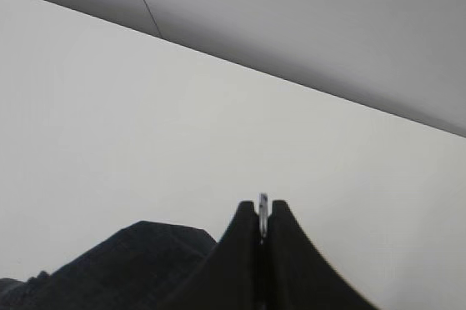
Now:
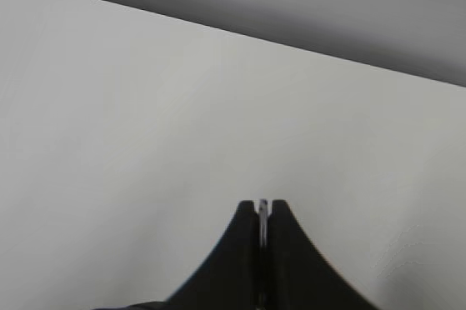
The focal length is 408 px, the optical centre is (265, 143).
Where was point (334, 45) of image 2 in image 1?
[321, 83]
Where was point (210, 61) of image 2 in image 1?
[225, 86]
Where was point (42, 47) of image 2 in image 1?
[74, 60]
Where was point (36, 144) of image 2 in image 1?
[71, 140]
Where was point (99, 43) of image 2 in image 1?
[129, 63]
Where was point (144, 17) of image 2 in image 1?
[169, 46]
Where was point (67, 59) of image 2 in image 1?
[99, 73]
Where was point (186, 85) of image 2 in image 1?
[205, 102]
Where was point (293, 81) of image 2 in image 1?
[291, 107]
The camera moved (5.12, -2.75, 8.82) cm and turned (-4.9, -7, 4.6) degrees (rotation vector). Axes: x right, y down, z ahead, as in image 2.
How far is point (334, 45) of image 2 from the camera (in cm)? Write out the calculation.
Same point in image 1: (321, 83)
Lens distortion: small
With the camera's turn undone = (321, 83) rotated by (4.9, 7, -4.6) degrees = (368, 38)
Disparity in x = 368 - 334 = 34 px
Pixels from centre = 368 - 265 = 103 px
Depth = (focal length * move right - pixels from centre * move ahead) / disparity = (408 * 5.12 - 103 * 8.82) / 34 = (2088.96 - 908.46) / 34 = 1180.5 / 34 = 34.7 cm
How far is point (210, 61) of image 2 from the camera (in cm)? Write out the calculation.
Same point in image 1: (225, 86)
Lens distortion: small
With the camera's turn undone = (225, 86) rotated by (4.9, 7, -4.6) degrees = (269, 52)
Disparity in x = 269 - 210 = 59 px
Pixels from centre = 269 - 265 = 4 px
Depth = (focal length * move right - pixels from centre * move ahead) / disparity = (408 * 5.12 - 4 * 8.82) / 59 = (2088.96 - 35.28) / 59 = 2053.68 / 59 = 34.8 cm
